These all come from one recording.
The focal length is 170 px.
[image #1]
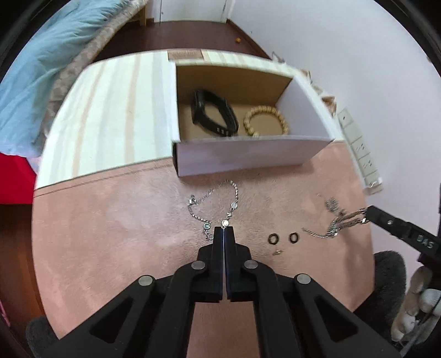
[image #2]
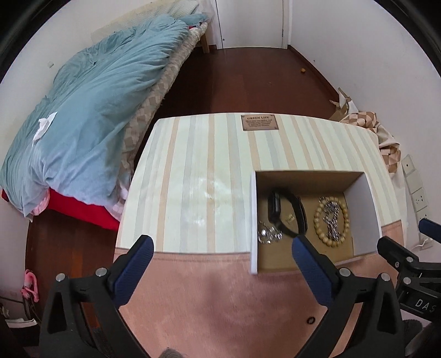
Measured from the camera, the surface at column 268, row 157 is 11 inches away.
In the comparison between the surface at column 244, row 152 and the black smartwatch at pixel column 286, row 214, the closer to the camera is the black smartwatch at pixel column 286, row 214.
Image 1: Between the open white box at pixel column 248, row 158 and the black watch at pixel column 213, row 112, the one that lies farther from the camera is the black watch.
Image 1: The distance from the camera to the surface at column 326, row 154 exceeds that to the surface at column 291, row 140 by 4 inches.
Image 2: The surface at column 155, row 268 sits 9 inches from the camera.
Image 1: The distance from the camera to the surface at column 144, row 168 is 7 inches.
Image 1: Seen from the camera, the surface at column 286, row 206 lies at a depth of 8 inches.
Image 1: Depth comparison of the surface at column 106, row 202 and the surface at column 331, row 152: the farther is the surface at column 331, row 152.
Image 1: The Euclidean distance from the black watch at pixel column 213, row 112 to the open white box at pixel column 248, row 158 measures 4 inches.
